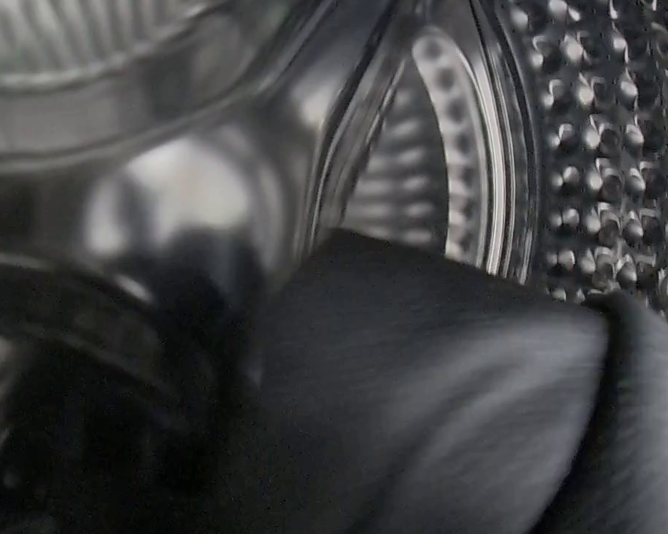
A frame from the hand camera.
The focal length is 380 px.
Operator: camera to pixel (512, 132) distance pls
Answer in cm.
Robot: 28.5 cm.
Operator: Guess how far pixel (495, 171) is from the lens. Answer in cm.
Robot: 29.9 cm.
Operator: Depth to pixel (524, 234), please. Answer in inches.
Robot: 11.5 in.
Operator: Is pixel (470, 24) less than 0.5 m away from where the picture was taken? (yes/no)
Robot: Yes.
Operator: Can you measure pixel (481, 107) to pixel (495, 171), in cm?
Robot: 4.7 cm.
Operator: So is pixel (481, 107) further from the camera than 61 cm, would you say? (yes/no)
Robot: No.
